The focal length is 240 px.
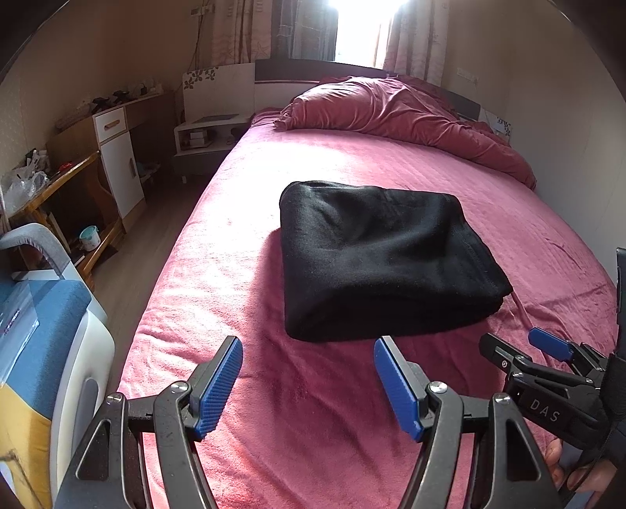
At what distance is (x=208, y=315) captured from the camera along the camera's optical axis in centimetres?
26.7

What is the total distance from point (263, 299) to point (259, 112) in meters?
1.590

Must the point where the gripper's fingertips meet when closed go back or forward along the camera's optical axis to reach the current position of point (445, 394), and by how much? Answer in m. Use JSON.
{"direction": "back", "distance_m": 0.060}

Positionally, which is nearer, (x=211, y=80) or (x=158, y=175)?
(x=211, y=80)

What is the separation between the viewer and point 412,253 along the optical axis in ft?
0.865

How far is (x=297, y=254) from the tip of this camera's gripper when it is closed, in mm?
116

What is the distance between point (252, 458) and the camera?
163mm

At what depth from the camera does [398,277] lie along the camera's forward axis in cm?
21.1

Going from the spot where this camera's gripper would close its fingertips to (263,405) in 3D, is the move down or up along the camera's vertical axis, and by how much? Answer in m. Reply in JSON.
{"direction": "down", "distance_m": 0.090}

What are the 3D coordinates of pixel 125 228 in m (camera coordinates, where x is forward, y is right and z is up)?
(1.091, -1.055, 0.250)

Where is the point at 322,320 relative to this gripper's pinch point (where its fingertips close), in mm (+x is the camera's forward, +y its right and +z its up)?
(81, 13, -8)

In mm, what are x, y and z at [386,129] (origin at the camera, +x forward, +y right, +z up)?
(964, 370, 675)

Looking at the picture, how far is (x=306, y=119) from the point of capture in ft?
3.079

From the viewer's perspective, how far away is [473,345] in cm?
25.3

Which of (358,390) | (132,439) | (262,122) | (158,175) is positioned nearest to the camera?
(132,439)

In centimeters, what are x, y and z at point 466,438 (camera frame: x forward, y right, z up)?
(17.4, 17.2, -18.1)

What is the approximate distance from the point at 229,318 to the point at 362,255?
165mm

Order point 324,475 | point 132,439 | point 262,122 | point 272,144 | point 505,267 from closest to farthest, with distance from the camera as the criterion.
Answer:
point 132,439 → point 324,475 → point 505,267 → point 272,144 → point 262,122

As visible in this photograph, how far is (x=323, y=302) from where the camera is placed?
0.193 m

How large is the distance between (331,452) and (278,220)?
1.180 feet

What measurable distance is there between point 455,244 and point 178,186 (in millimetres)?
1790

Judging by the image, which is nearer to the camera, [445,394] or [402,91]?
[445,394]

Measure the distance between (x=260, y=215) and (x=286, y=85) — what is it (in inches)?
62.03

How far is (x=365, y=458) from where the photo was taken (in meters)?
0.167

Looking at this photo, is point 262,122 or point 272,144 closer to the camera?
point 272,144

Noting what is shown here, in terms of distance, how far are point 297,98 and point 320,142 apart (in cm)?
36.1

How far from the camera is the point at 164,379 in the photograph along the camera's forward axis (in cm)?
20.6
